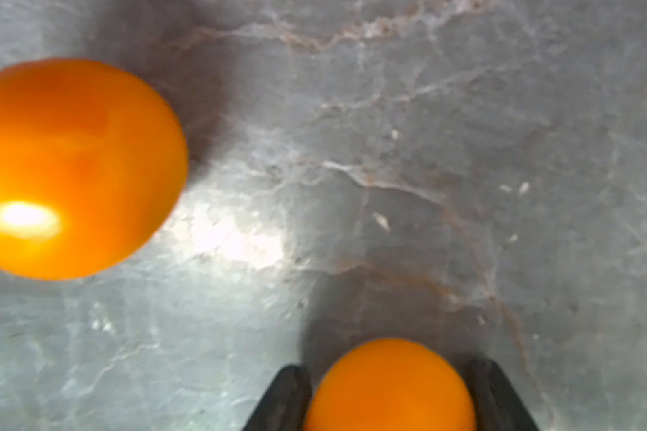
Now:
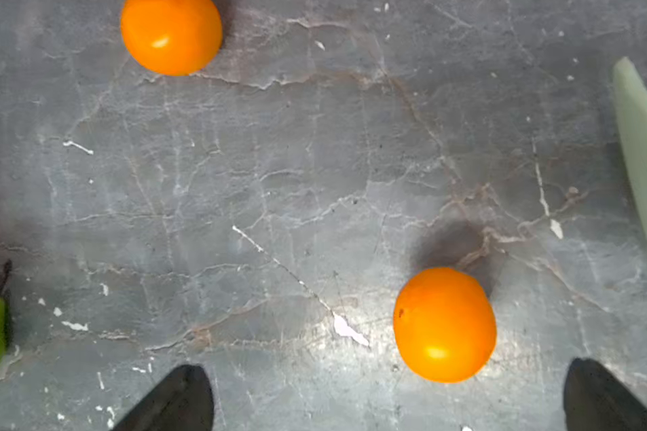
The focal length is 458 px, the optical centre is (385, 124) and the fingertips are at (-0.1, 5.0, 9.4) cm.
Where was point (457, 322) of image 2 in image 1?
out of view
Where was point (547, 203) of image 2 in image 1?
out of view
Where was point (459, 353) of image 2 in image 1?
out of view
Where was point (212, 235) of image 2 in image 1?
out of view
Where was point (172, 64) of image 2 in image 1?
[57, 269]
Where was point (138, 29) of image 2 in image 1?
out of view
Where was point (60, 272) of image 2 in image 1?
out of view
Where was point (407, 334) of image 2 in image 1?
out of view
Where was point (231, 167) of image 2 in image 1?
[179, 375]
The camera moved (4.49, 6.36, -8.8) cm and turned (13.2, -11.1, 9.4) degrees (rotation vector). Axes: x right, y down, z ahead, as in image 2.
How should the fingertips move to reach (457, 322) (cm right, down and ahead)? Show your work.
In image 1: out of view, so can't triangulate
Depth ≈ 13.7 cm
Right of the camera ≈ 2.2 cm
Down from the camera ≈ 5.5 cm
Offset = (right, down, depth) - fingertips = (2.2, 5.5, 13.7) - (-0.1, 5.0, 9.4) = (2.3, 0.5, 4.3) cm
Would closing now pinch that exact spot? no
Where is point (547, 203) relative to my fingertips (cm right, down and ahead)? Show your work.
In image 1: out of view, so can't triangulate
Depth ≈ 15.5 cm
Right of the camera ≈ 5.5 cm
Down from the camera ≈ 2.5 cm
Offset = (right, down, depth) - fingertips = (5.5, 2.5, 15.5) - (-0.1, 5.0, 9.4) = (5.6, -2.5, 6.1) cm
Would closing now pinch that exact spot? no
